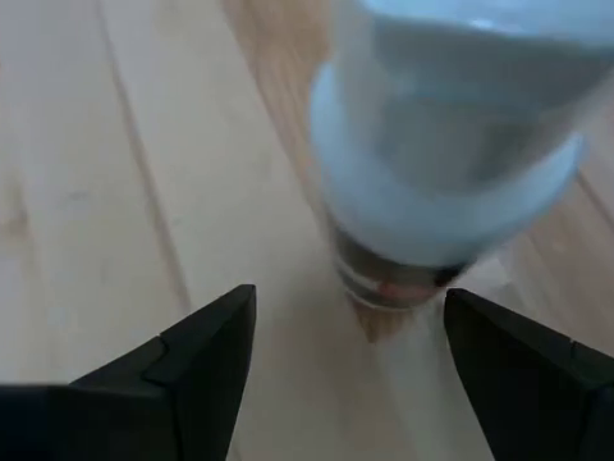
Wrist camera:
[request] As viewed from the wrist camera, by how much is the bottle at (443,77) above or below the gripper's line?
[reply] Up: 56 millimetres
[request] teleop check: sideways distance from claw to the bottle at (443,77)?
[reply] Right: 4 millimetres
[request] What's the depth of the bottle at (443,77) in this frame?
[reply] Roughly 45 millimetres
